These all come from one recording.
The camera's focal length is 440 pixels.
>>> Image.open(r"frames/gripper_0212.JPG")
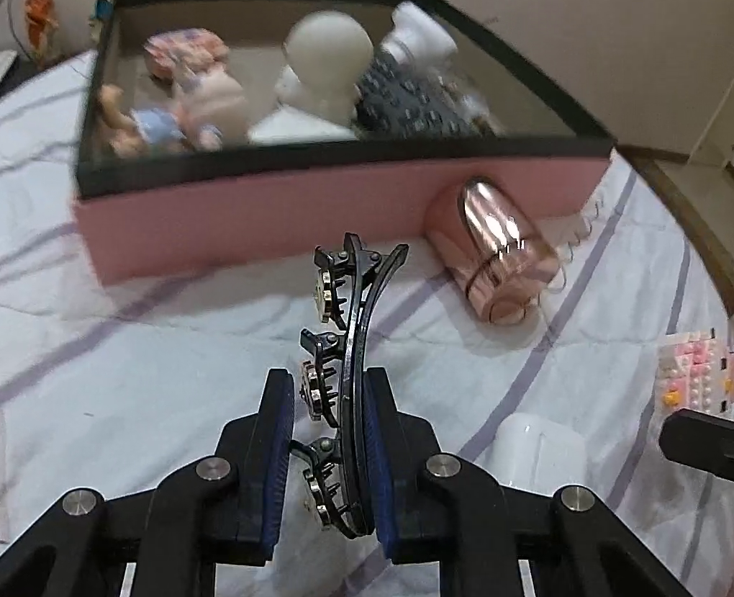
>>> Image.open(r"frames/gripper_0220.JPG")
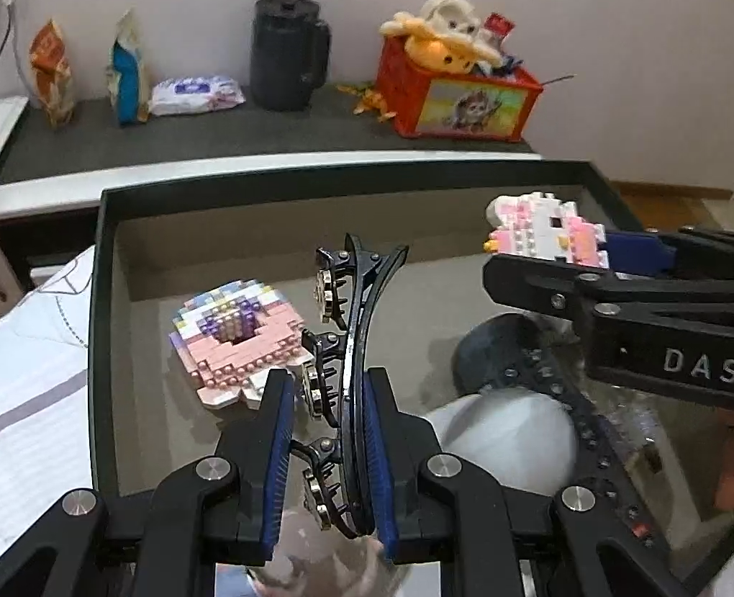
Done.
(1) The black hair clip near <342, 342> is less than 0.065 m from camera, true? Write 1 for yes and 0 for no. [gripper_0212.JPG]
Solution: 0
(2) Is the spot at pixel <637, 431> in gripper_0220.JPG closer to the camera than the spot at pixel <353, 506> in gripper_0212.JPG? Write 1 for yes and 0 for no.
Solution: 0
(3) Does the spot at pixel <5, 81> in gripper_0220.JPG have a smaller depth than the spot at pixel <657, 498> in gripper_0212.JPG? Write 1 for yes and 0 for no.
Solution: 0
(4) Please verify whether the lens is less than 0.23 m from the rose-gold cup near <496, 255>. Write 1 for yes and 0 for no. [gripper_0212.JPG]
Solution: 1
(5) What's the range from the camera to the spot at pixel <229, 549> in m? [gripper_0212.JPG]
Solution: 0.067 m.
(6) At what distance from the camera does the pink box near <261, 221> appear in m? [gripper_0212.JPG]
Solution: 0.172 m.
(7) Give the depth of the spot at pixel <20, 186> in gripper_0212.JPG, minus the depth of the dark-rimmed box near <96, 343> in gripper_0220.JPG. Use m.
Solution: 0.049 m.
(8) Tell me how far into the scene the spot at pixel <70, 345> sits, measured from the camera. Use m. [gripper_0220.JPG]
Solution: 0.176 m.
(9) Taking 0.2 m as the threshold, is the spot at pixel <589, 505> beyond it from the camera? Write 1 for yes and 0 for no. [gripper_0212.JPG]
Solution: 0
